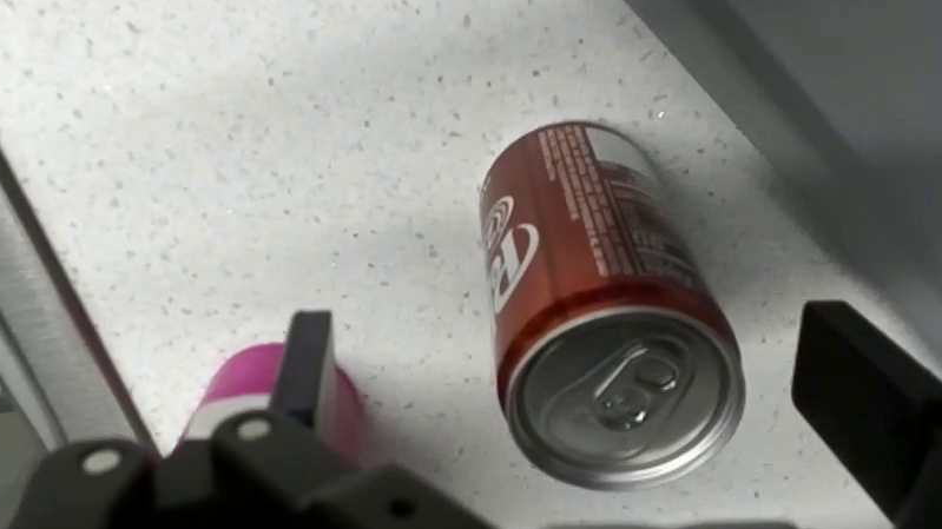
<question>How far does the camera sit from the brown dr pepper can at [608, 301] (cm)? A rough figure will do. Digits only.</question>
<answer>18</answer>
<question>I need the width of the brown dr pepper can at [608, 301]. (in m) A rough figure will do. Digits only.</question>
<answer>0.05</answer>
